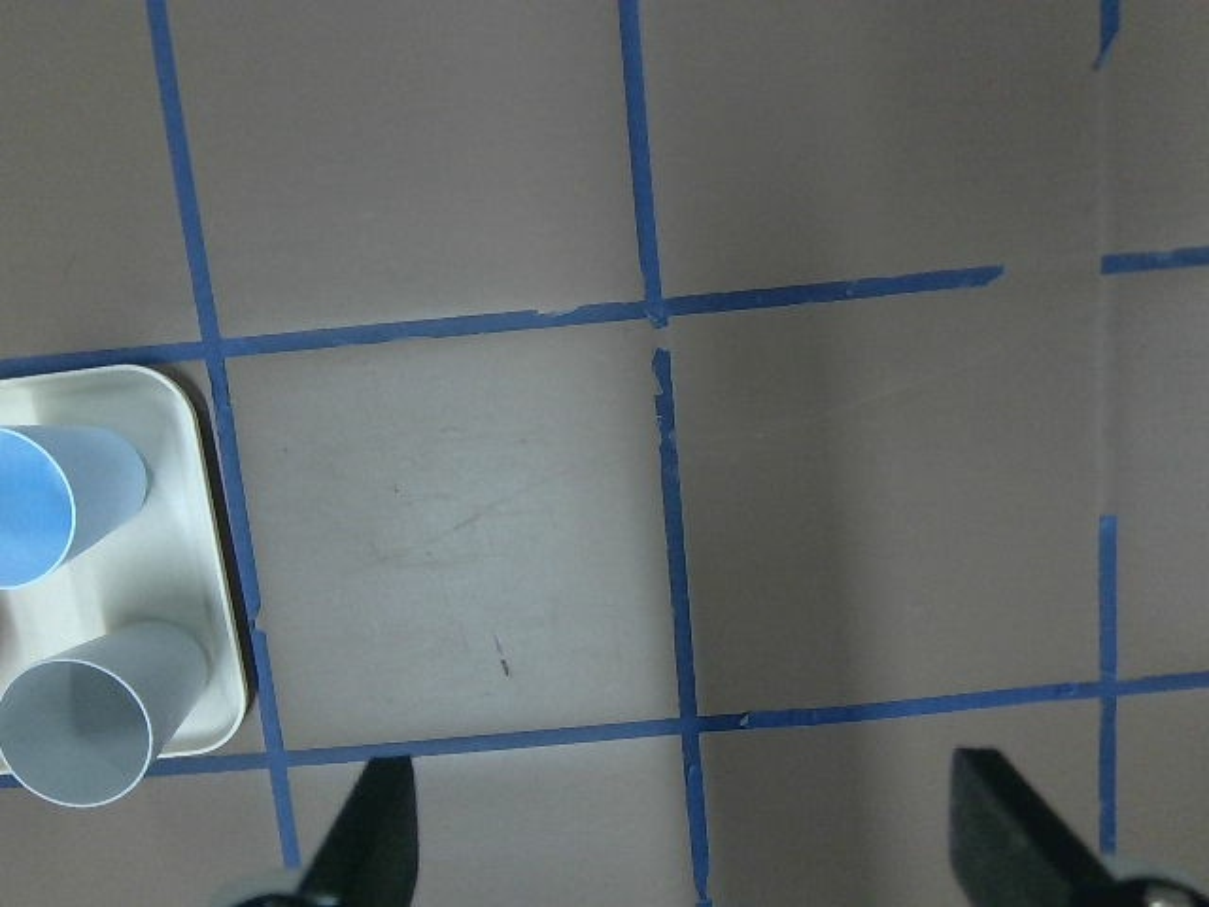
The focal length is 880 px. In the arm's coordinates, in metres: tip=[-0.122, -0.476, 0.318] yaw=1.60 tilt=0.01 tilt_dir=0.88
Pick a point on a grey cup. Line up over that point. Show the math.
Grey cup: at (85, 718)
Going straight down, the gripper lands at: (634, 491)
Offset right in the picture ≈ -0.297 m
Offset up in the picture ≈ -0.111 m
Picture right, in the arm's axes = (cos(yaw), sin(yaw)) = (cos(1.60), sin(1.60)) = (-0.029, 1.000)
Picture up, in the arm's axes = (-sin(yaw), cos(yaw)) = (-1.000, -0.029)
Move = offset right × picture right + offset up × picture up = -0.297 × (-0.029, 1.000) + (-0.111) × (-1.000, -0.029) = (0.120, -0.294) m
Target = tip + move = (-0.122, -0.476) + (0.120, -0.294) = (-0.002, -0.770) m
Length of the move = √(0.120² + (-0.294)²) = 0.318 m
Lined up before the move (within 0.02 m)? 0.318 ≥ 0.02, so no
